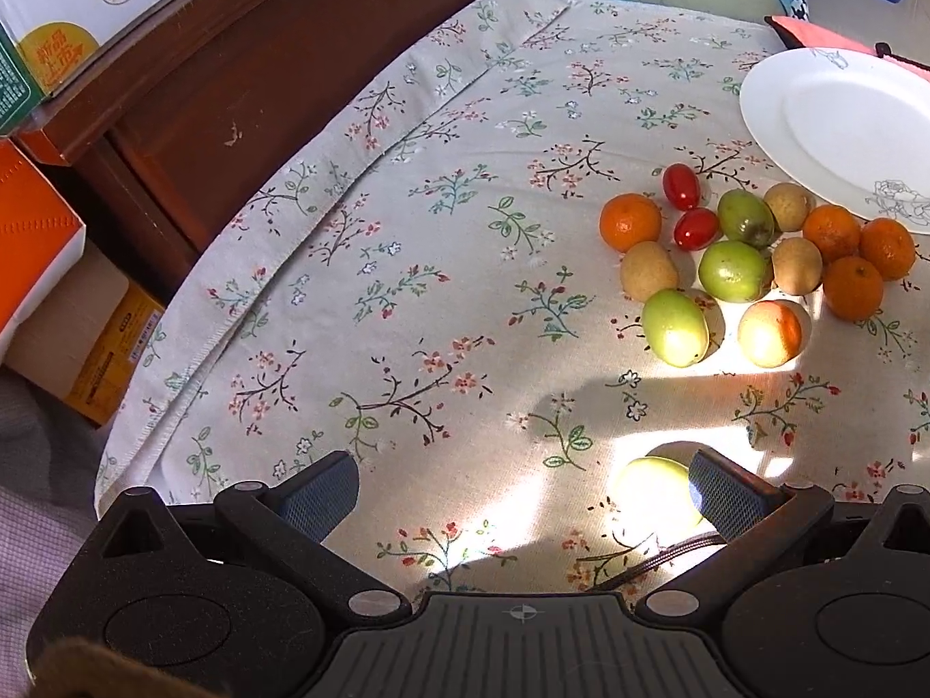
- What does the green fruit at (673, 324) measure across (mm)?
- 26 mm
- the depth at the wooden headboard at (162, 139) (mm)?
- 223 mm
